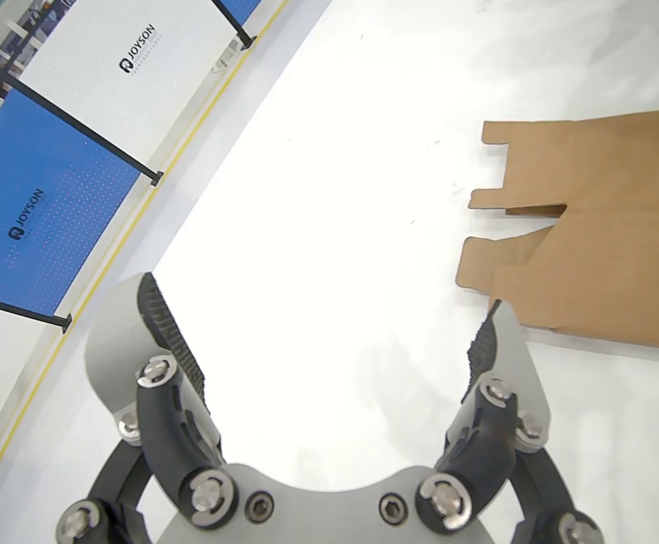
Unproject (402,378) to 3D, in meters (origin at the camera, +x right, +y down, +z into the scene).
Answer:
(0.051, 0.075, 0.219)

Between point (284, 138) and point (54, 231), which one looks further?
point (54, 231)

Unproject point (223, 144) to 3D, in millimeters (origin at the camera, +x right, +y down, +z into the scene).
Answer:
(-766, -916, 2284)

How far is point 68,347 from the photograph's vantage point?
235.7 centimetres

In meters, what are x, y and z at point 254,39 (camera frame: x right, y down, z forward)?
(-0.668, -2.073, 2.827)

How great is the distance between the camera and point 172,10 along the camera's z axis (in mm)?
2398

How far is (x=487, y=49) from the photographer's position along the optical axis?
30.6cm

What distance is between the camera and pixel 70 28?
6.598 feet

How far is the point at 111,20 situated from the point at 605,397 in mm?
3209

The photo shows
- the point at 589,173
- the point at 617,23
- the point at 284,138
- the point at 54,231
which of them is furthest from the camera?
the point at 54,231

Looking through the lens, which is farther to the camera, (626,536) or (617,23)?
(617,23)

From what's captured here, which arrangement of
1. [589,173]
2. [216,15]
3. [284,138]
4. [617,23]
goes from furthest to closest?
[216,15] > [284,138] > [617,23] > [589,173]

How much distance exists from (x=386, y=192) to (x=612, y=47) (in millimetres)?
207

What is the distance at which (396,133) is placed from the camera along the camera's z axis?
0.326 m

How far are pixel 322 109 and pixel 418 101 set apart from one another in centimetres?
14.1

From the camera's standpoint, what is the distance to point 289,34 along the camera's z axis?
2.452 m

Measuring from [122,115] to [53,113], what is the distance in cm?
46.4

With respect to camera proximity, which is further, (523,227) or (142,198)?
(142,198)

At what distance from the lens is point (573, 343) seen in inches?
6.91

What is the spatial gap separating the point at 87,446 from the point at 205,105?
2.742 metres

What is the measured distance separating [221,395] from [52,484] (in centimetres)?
246.0

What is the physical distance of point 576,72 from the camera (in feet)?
0.800

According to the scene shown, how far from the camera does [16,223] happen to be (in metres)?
2.157
